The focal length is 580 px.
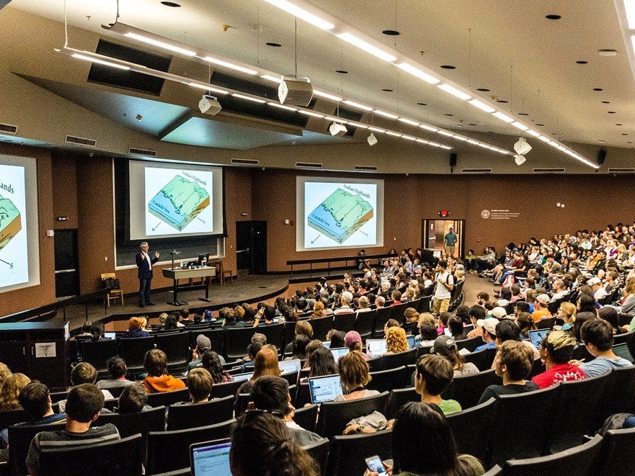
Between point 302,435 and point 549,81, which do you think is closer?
point 302,435

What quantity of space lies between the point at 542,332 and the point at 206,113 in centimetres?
944

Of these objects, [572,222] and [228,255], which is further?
[572,222]

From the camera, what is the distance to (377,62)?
10.1 meters

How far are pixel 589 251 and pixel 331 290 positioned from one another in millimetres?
9461

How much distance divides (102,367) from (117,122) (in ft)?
23.8

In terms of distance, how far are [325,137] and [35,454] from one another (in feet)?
53.1

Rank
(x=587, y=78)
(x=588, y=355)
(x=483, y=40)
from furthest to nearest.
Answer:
1. (x=587, y=78)
2. (x=483, y=40)
3. (x=588, y=355)

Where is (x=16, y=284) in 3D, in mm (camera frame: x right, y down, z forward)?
(-6025, 930, 11743)

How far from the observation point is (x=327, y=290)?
13629mm

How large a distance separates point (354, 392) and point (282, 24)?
6.00 meters

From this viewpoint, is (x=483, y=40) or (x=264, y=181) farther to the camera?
(x=264, y=181)

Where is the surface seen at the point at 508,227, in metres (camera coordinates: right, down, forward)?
(8.15, -0.45, 24.72)

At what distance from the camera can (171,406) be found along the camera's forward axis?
409cm

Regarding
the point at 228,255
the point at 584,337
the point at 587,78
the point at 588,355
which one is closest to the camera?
the point at 584,337

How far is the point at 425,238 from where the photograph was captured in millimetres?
24779

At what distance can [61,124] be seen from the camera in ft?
37.8

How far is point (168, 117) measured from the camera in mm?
13657

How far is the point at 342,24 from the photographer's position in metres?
5.10

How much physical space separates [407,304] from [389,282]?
3.71m

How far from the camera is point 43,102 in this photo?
36.1 ft

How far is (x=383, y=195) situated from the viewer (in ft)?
77.9

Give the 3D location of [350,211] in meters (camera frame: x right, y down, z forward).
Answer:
(1.30, -1.03, 22.67)
